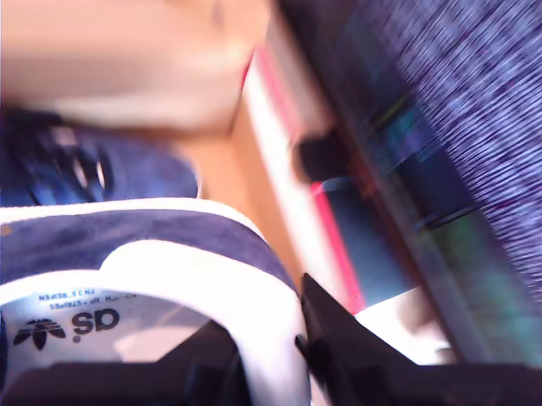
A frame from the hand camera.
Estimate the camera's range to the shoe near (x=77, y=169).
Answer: Estimated at 253 millimeters.
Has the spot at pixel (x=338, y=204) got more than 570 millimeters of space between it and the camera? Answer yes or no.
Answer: No.
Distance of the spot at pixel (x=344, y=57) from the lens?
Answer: Maybe 280 millimeters.
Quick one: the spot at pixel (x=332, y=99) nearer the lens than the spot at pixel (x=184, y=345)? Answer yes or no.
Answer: No.
